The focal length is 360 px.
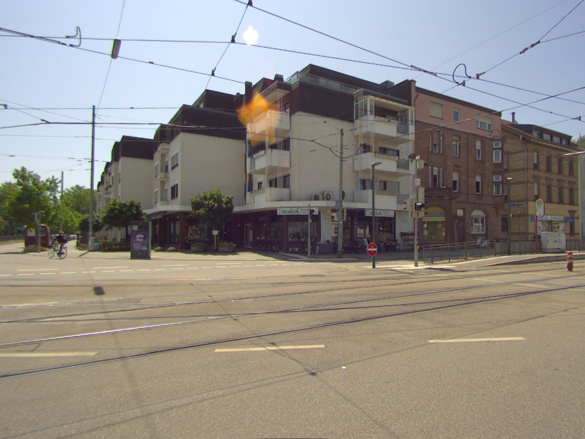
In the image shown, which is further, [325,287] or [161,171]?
[161,171]

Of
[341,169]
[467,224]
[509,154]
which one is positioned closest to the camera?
[341,169]

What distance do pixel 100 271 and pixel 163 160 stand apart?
1029 inches

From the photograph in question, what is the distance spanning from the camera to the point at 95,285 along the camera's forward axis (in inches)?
387

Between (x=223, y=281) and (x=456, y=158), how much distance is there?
32.3 m

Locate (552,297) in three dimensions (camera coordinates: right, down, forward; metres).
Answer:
(5.99, 1.72, 8.24)

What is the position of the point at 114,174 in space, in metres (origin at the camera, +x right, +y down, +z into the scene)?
(-22.13, -5.38, 44.89)

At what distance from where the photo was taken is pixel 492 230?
39.1 m

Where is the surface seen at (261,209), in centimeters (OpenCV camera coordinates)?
(-269, -80, 3121)

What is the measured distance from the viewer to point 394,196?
28994 mm

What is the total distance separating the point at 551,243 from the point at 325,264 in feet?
60.7

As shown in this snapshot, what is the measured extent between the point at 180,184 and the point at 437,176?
78.7 ft

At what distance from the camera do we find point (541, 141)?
4365cm

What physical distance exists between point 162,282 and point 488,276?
35.2 ft

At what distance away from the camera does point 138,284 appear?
10067 millimetres

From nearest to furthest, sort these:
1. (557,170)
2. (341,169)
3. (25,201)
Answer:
(341,169), (25,201), (557,170)

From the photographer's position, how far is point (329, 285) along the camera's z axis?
10026 millimetres

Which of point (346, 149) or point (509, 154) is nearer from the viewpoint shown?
point (346, 149)

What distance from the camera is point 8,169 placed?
32.8m

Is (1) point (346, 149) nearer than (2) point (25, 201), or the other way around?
(1) point (346, 149)

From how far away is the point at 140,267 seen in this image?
596 inches

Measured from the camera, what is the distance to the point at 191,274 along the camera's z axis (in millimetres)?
12690

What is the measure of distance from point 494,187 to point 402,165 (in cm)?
1648
